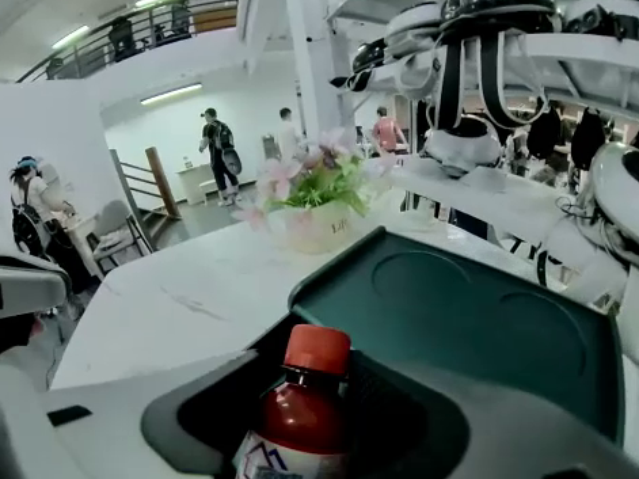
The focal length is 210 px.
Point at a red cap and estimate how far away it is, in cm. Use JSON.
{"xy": [316, 349], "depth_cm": 8.8}
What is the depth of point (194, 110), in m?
3.40
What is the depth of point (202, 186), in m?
3.86
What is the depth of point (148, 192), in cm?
327.4
